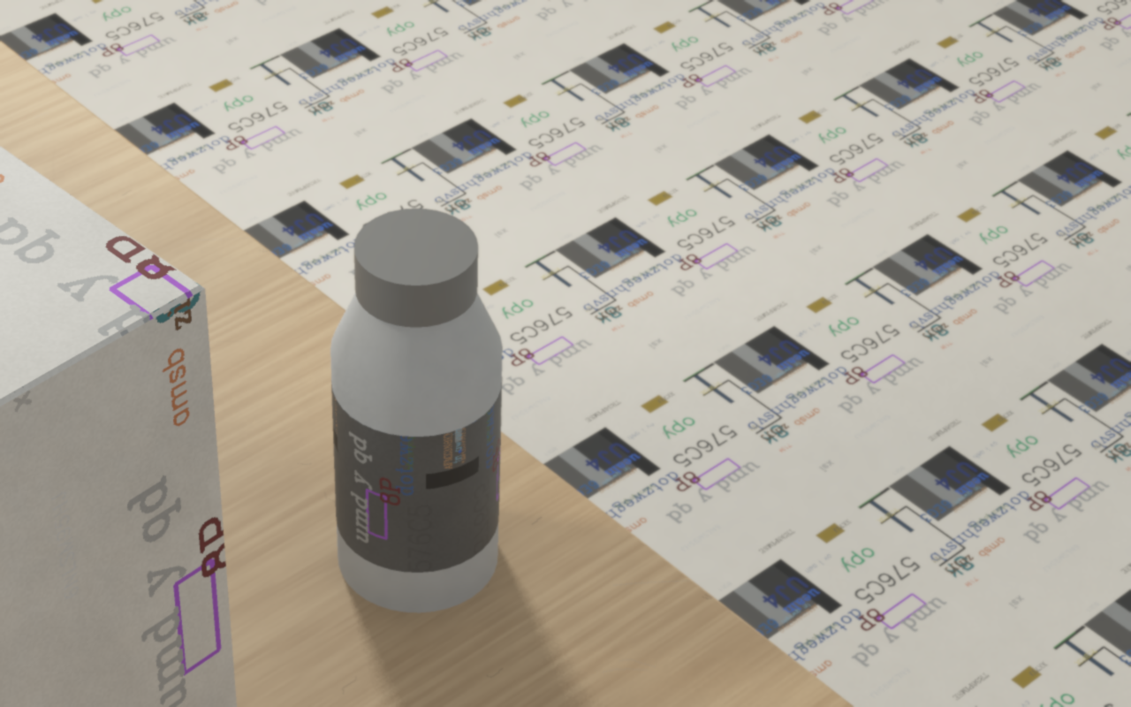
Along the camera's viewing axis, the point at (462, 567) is 66.0 centimeters out.
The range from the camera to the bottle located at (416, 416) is 62.1 centimeters.
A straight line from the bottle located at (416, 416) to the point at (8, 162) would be 15.9 centimeters long.
